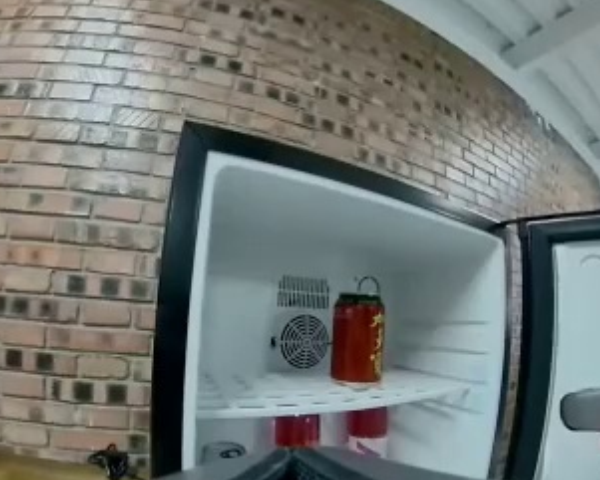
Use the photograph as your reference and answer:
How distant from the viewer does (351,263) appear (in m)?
0.494

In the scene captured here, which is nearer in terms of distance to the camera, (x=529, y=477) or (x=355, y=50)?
(x=529, y=477)

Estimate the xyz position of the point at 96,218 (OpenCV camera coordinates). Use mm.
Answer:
(-460, -65, 609)

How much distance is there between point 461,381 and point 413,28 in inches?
57.47

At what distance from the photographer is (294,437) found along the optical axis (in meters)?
0.347

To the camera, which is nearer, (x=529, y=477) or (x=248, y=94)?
(x=529, y=477)

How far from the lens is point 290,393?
0.953 feet

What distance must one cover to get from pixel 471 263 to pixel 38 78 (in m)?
1.042

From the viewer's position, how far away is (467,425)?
334 millimetres

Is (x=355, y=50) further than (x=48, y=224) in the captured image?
Yes

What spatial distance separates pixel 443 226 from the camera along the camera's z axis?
0.324m

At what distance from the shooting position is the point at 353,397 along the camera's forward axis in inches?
11.18

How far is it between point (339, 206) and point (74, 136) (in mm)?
702

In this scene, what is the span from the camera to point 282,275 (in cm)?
44.6

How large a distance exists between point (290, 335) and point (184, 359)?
26.4 centimetres

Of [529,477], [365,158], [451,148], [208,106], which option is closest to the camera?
[529,477]

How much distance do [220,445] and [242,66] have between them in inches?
36.60

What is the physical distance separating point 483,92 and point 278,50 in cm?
110.3

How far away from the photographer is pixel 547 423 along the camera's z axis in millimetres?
253

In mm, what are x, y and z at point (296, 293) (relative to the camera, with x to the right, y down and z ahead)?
(-6, 81, 451)

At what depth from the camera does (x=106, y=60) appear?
0.682 m

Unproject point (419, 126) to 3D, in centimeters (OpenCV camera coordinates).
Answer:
(44.2, -43.1, 108.7)

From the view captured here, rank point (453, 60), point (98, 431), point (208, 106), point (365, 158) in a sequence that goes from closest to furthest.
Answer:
point (98, 431) → point (208, 106) → point (365, 158) → point (453, 60)
